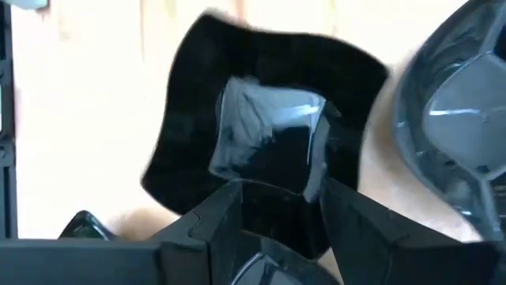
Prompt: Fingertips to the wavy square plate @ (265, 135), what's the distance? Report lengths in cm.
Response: 3.8 centimeters.

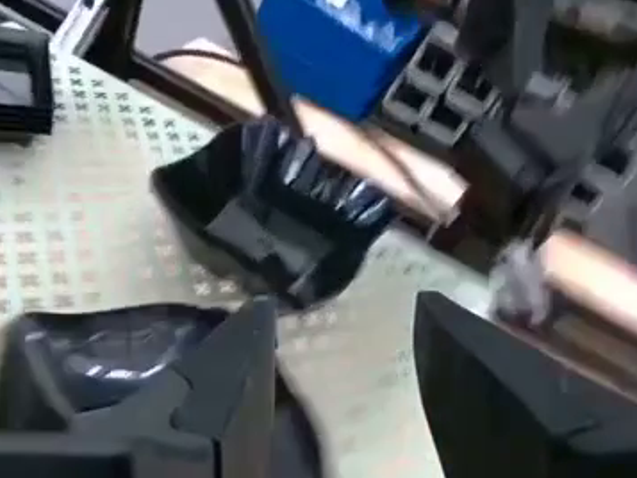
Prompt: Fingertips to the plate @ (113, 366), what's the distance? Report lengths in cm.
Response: 7.9 centimeters.

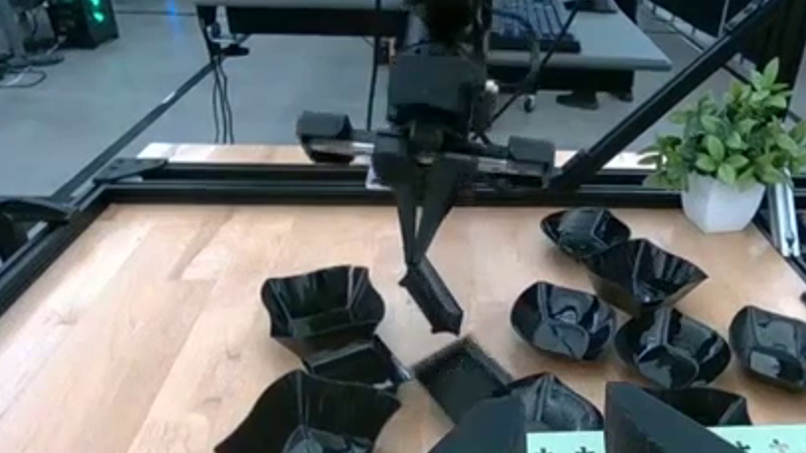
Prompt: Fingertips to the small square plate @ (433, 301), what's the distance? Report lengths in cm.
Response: 35.0 centimeters.

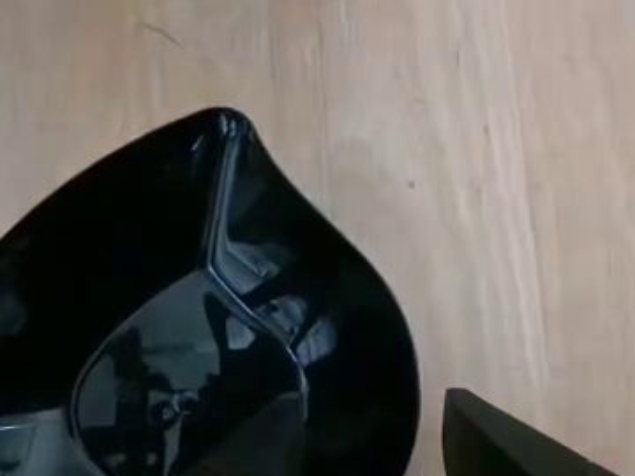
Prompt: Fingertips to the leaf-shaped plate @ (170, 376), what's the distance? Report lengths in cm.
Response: 3.9 centimeters.

